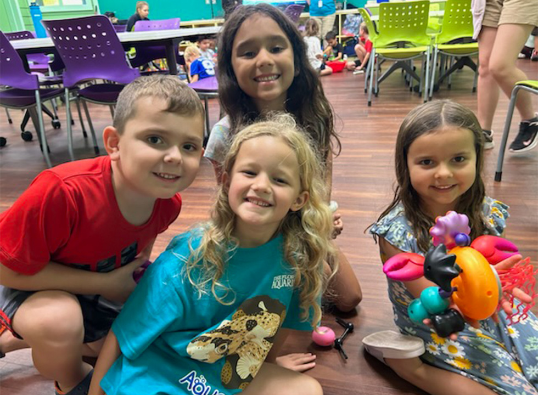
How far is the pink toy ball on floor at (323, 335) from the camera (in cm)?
116.5
